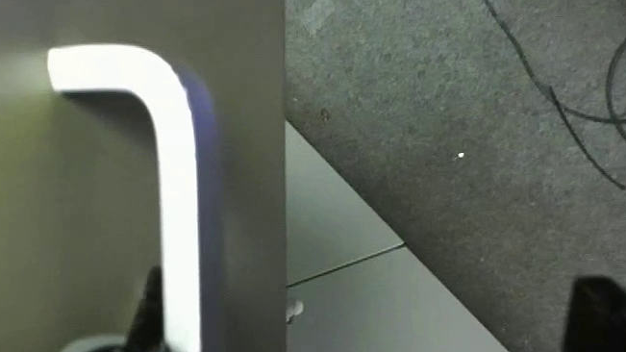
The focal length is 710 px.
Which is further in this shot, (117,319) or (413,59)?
(413,59)

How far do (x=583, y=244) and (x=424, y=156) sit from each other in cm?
28.8

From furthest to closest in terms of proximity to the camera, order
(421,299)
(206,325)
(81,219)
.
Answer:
(421,299) > (81,219) > (206,325)

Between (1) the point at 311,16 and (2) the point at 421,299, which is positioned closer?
(2) the point at 421,299

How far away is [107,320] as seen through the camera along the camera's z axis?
0.503ft

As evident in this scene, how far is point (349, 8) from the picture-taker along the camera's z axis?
4.300 feet

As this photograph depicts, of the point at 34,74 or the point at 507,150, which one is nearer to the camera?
the point at 34,74

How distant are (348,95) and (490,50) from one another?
250 mm

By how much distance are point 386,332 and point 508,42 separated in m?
0.57

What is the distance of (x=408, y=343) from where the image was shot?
0.89m

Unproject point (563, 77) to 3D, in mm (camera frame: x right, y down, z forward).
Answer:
(389, -152, 1179)

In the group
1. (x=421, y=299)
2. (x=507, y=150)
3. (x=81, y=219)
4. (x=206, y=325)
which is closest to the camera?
(x=206, y=325)

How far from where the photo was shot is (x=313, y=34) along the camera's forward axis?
4.391 ft

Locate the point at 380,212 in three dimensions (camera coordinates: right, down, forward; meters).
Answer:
(0.118, 0.066, 1.285)

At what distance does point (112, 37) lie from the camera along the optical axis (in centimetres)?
15.7

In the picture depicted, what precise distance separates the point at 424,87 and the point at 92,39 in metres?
1.14

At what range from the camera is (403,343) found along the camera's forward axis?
34.64 inches

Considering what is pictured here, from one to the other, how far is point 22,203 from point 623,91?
1148 millimetres

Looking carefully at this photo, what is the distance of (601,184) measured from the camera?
116.0 centimetres

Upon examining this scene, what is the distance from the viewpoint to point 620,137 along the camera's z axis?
1.15 metres

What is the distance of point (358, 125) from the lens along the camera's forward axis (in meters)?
1.30

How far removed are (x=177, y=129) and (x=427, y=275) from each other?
1.04 m

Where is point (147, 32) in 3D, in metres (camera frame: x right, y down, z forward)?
(-0.039, -0.034, 0.166)
